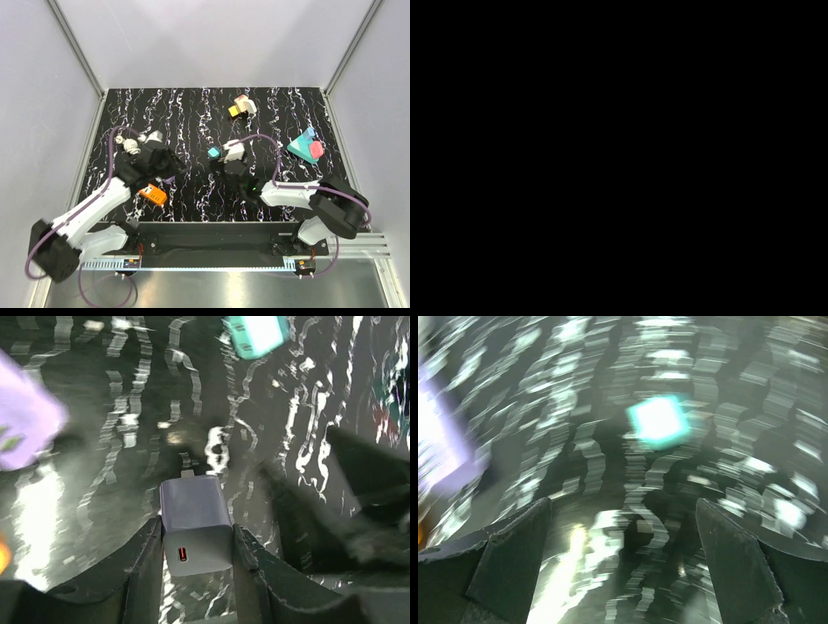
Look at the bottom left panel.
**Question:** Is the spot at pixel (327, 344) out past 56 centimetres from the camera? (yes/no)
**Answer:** No.

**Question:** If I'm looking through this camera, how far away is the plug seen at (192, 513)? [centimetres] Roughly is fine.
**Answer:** Approx. 14 centimetres.

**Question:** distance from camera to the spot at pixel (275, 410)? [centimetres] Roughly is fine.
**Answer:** Approx. 36 centimetres.

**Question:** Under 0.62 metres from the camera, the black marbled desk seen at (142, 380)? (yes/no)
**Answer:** Yes.

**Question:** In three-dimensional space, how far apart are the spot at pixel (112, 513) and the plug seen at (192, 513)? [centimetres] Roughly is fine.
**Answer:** Approx. 16 centimetres.

